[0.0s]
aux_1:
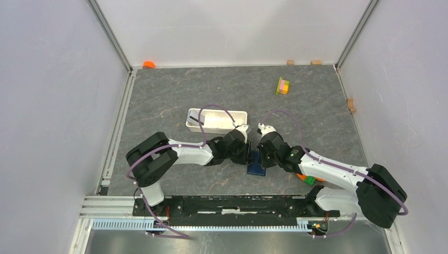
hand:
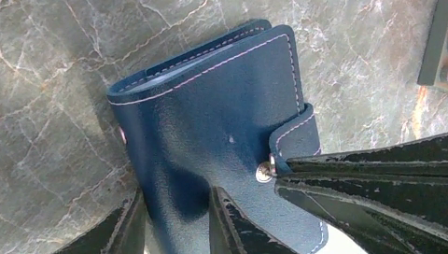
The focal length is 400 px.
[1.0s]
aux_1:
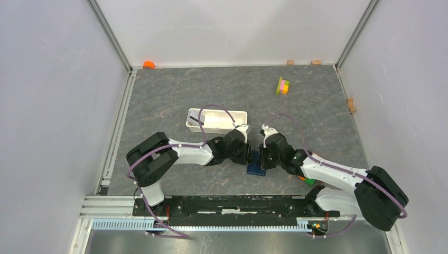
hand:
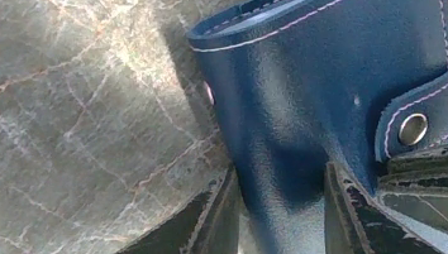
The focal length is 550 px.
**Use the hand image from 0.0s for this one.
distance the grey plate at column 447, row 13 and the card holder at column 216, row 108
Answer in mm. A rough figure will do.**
around 167 mm

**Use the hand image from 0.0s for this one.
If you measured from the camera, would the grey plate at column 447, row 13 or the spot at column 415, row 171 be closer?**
the spot at column 415, row 171

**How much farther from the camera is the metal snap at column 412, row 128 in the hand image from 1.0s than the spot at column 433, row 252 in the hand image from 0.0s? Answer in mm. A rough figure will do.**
35 mm

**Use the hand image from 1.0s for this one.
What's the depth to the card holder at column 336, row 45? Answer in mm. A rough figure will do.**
around 136 mm

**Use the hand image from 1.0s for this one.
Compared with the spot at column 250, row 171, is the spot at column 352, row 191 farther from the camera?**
no

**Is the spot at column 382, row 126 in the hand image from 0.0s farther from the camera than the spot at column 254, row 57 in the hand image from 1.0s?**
yes

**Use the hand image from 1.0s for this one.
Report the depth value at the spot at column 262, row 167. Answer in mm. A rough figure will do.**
around 140 mm

